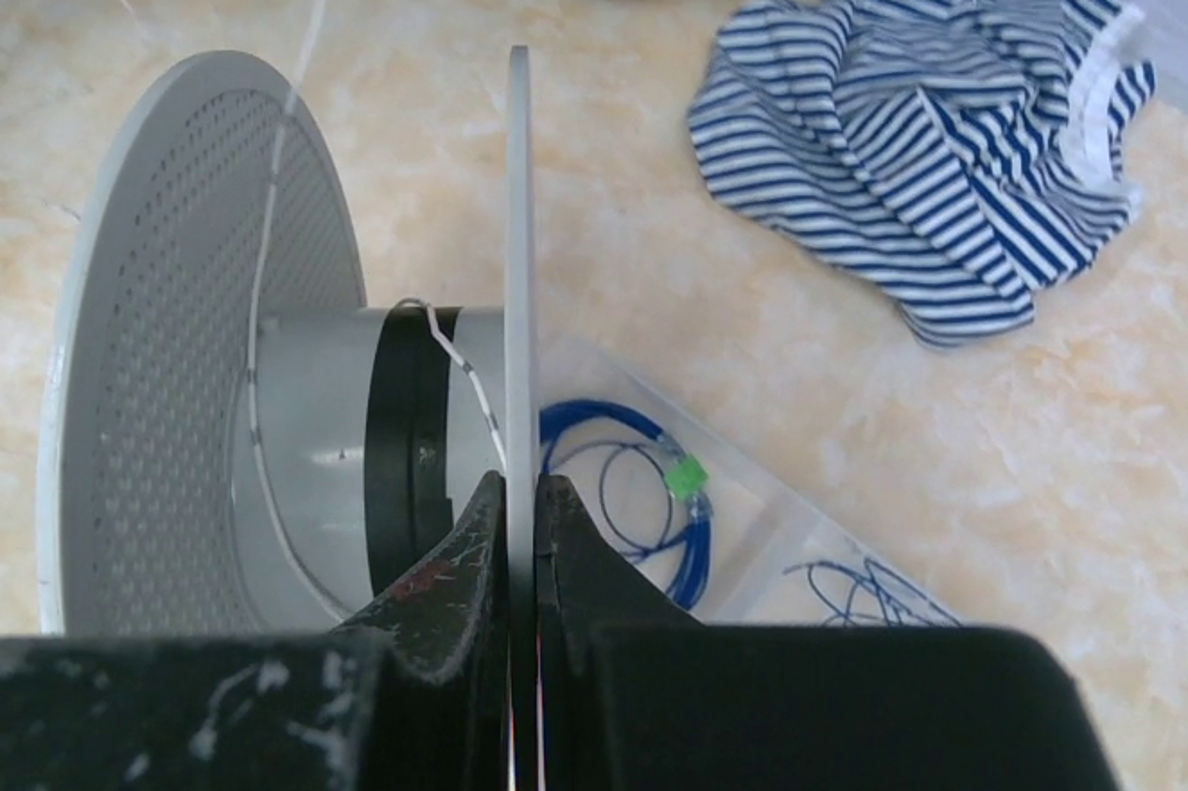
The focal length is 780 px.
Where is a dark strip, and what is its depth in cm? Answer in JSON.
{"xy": [410, 513], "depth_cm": 16.0}
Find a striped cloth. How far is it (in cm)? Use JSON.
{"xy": [916, 104], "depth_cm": 39.7}
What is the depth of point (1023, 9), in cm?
43.5
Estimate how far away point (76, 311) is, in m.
0.108
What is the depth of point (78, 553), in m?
0.108
